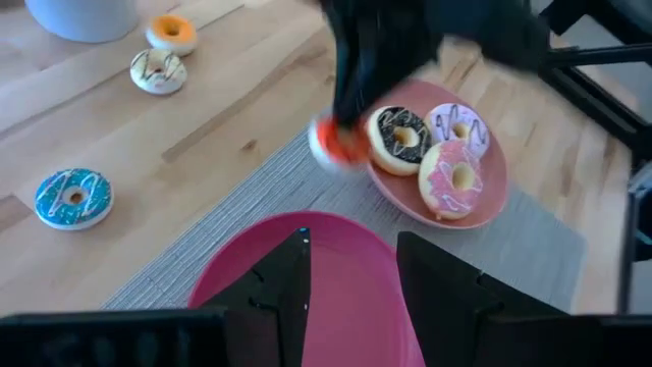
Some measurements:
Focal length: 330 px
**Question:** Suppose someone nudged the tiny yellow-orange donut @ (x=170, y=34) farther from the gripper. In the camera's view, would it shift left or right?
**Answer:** Left.

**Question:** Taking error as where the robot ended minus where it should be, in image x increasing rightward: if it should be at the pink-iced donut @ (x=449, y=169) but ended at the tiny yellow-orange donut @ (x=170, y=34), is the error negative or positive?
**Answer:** Negative.

